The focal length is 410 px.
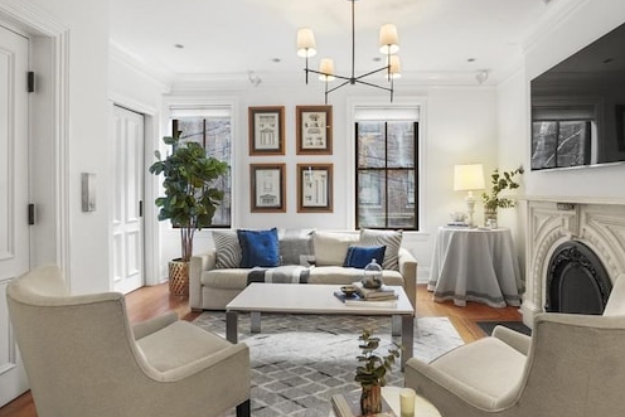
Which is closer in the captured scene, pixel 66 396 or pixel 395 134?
pixel 66 396

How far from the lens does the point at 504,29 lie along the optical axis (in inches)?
142

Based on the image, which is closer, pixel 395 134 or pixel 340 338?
pixel 340 338

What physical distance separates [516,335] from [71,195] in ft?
8.96

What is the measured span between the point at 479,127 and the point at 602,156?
2.67 metres

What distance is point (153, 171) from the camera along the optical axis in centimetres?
468

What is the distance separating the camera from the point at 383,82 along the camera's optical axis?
5136 millimetres

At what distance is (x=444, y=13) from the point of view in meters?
3.30

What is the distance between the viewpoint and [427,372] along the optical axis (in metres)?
1.63

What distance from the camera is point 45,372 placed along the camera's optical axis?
157 centimetres

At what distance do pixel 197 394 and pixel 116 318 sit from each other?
50 centimetres

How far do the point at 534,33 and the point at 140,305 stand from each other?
4662 millimetres

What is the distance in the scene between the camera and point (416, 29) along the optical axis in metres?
3.65

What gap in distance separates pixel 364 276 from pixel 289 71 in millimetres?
3090

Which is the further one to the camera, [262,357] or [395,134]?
[395,134]

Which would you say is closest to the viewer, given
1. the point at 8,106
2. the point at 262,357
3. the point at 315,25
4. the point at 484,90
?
the point at 8,106

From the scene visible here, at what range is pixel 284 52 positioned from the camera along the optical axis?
4.39 meters

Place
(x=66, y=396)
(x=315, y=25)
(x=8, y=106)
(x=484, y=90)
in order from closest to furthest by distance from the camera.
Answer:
1. (x=66, y=396)
2. (x=8, y=106)
3. (x=315, y=25)
4. (x=484, y=90)

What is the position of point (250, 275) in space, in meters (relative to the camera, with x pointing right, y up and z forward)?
(-0.58, -0.63, 4.06)

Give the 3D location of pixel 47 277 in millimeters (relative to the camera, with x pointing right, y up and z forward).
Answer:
(-1092, -284, 1831)

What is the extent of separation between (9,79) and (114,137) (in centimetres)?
219

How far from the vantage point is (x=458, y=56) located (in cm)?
438

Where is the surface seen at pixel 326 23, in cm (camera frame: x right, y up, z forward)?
(13, 161, 355)
